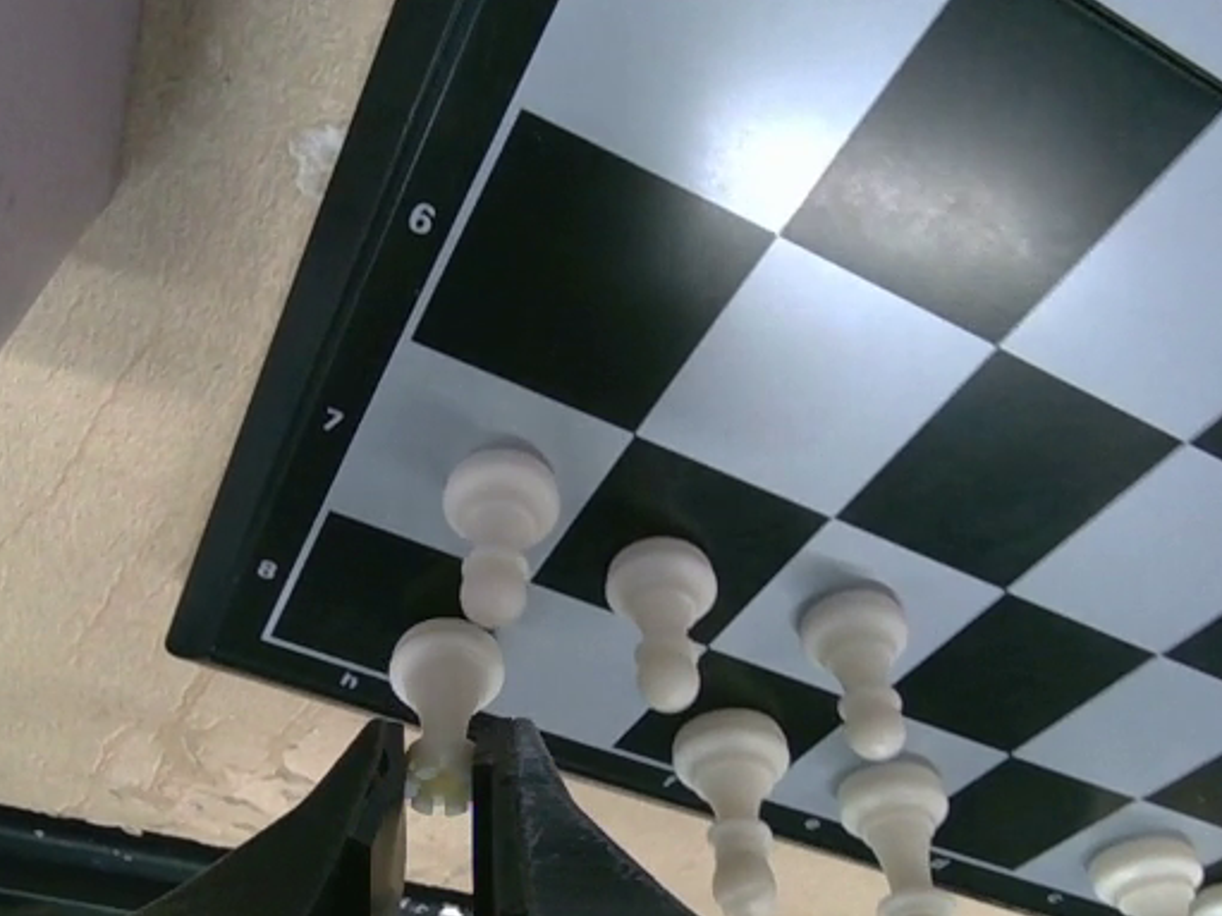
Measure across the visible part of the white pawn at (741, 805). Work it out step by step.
Real span ≈ 3.3 cm
Edge pixels: (718, 710), (769, 915)
Apparent span = √((769 − 718)² + (915 − 710)²) = 211 px
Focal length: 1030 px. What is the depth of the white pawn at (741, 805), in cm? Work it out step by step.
Depth = focal length × real span / apparent span = 1030 × 3.3 / 211 = 16.1 cm
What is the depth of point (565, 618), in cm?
16.0
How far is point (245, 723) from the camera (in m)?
0.21
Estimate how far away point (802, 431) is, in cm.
13.2
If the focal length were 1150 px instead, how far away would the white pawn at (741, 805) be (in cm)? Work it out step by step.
Depth = focal length × real span / apparent span = 1150 × 3.3 / 211 = 18.0 cm
